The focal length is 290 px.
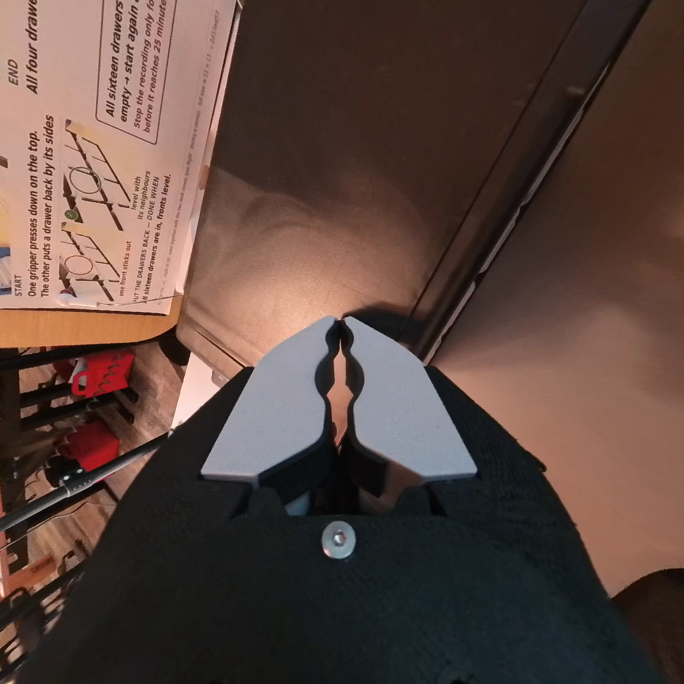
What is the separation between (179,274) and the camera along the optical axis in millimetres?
271

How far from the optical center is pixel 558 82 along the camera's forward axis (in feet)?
0.309

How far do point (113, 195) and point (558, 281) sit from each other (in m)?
0.384

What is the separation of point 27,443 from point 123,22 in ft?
8.431

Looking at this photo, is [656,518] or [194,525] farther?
[656,518]

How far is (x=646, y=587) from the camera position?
0.928 feet

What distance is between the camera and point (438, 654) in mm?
38

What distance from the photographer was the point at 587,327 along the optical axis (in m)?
0.272

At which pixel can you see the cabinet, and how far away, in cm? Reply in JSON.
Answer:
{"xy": [333, 155], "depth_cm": 13.3}

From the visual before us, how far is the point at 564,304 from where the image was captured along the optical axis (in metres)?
0.277

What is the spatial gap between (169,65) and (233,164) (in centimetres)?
10.4

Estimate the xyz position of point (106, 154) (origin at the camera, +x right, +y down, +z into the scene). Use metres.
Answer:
(-0.160, -0.128, 0.195)

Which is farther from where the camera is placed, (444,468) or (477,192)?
(477,192)

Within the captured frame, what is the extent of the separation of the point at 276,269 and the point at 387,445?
0.121 m

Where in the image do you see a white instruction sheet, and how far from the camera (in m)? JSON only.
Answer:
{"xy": [92, 148], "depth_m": 0.189}

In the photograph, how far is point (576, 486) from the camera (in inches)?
11.85

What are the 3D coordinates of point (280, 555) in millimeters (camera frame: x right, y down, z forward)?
(-10, 35, 47)

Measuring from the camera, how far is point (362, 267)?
5.38 inches

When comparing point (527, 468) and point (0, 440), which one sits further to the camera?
point (0, 440)

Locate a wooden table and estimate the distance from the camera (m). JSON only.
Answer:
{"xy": [81, 325], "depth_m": 0.248}
